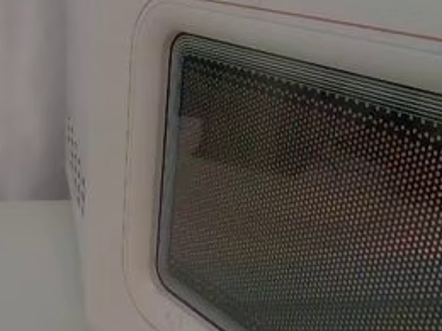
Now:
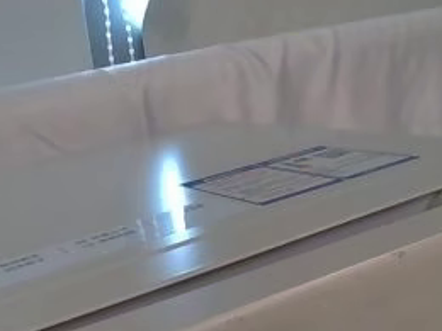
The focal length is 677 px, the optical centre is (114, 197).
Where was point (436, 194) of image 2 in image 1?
out of view
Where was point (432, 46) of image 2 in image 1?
out of view
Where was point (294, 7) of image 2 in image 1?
out of view
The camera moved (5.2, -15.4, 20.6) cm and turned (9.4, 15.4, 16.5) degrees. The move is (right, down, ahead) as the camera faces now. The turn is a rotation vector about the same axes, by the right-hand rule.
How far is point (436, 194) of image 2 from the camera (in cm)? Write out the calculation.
Match in image 1: out of view, so can't triangulate
Estimated depth ~ 25.8 cm
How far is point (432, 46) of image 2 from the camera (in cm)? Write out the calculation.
Match in image 1: out of view, so can't triangulate
Estimated depth ~ 67.4 cm
